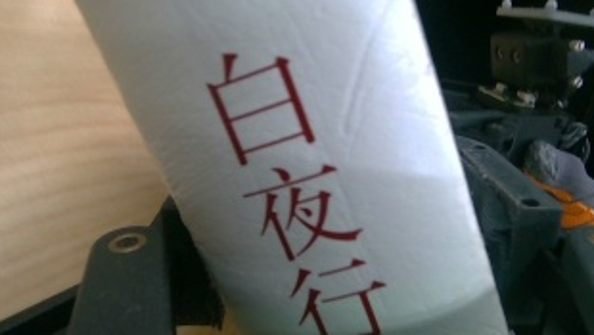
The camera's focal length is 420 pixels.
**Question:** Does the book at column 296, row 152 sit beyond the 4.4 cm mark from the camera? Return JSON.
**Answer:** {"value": true}

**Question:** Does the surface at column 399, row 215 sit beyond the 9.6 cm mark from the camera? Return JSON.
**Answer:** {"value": false}

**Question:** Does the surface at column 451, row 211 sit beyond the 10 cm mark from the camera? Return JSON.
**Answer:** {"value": false}

